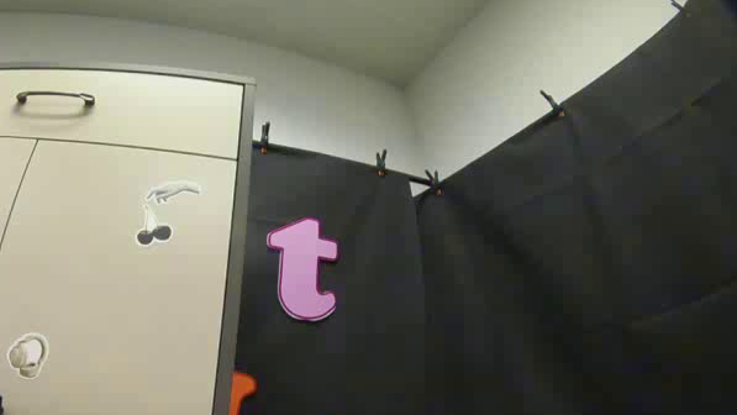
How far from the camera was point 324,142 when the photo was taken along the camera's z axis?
2.096 m

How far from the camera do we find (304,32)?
7.452 ft

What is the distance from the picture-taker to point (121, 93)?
44.9cm

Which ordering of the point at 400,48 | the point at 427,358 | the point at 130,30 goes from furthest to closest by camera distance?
the point at 400,48, the point at 130,30, the point at 427,358

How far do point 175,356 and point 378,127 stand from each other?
2195 mm

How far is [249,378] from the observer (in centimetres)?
69.0

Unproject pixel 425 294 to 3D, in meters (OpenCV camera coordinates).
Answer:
(0.167, 0.259, 1.064)

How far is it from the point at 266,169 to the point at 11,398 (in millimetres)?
857

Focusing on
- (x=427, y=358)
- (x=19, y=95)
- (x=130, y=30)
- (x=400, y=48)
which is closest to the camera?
(x=19, y=95)

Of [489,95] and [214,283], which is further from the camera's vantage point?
[489,95]

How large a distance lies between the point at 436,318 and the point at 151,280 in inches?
31.95

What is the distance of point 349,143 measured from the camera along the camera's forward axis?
7.185 feet

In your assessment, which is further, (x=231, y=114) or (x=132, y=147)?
(x=231, y=114)

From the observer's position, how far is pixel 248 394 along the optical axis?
2.214 feet

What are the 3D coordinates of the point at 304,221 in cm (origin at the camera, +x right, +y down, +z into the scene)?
(-15.4, 3.9, 94.3)

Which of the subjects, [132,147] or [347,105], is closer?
[132,147]

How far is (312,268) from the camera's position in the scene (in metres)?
0.889

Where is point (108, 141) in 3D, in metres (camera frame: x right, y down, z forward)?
(-0.308, -0.103, 0.401)

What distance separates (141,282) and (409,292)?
0.775m

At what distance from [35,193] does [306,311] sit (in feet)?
2.052

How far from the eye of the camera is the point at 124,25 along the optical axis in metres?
1.829

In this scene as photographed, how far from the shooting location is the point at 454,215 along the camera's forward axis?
1.187 meters

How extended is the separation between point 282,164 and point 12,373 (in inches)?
34.64
